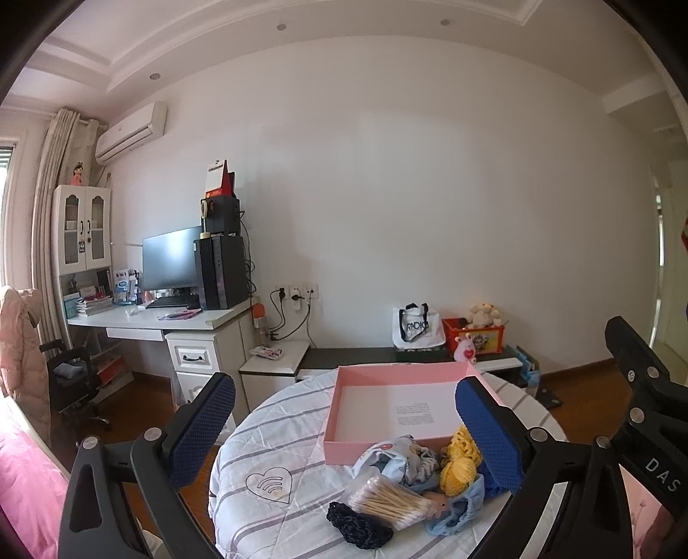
Prompt: How far would I have to move to get from the spot at pixel <148, 145> to the spot at pixel <452, 235> in a straight line (cm)? Tell me briefly.
Response: 250.5 cm

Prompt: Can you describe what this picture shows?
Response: A wide view of a home room where dark gripper jaws with blue pads reach in over a cloth-covered round table holding an open box and soft items, with a computer desk along the wall behind.

Prompt: Find the real distance, not the image one, between the spot at pixel <401, 442> and the spot at pixel <405, 449>. (in cm) Tell me briefly.
Response: It comes to 0.9 cm.

Prompt: what is distance between the low cabinet at <366, 357> and the round table at <275, 430>
(in cm) Tell me briefly.
Response: About 112.6 cm, straight-line.

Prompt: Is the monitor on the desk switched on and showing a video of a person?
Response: No, it isn't.

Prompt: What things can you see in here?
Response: There's a covered round table with a pink box, cotton swabs and bundles of cloth and yarn, plus a desk with a monitor, a computer tower, a chair, an air conditioner, cabinets, a tote bag and stuffed toys.

